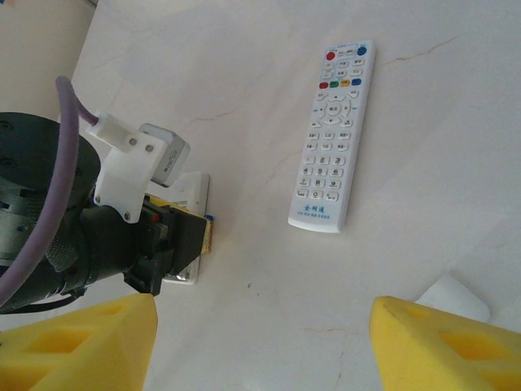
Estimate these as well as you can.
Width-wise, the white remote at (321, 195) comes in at 1.9 inches.
